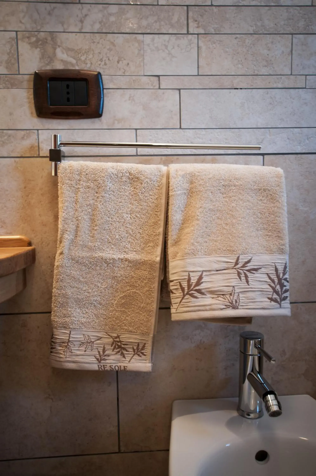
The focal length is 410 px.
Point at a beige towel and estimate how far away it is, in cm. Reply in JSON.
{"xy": [107, 264], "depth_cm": 67.6}
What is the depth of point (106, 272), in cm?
67.7
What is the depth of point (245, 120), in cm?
74.7
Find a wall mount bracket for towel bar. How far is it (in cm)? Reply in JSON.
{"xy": [60, 143], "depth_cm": 68.9}
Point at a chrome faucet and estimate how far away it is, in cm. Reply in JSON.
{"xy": [255, 379], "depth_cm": 68.3}
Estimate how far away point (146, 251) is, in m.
0.67
